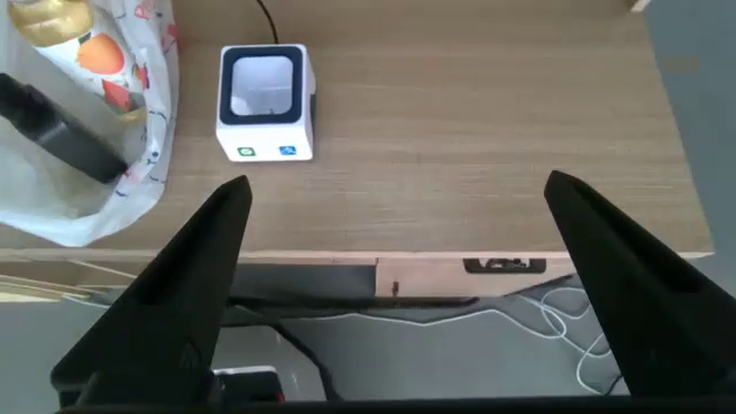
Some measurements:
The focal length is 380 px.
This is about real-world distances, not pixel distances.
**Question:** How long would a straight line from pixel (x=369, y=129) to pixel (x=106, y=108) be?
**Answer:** 0.317 meters

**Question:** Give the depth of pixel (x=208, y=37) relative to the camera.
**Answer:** 0.493 meters

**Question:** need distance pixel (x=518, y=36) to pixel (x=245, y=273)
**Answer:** 0.886 meters

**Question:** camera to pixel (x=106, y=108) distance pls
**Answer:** 0.445 meters

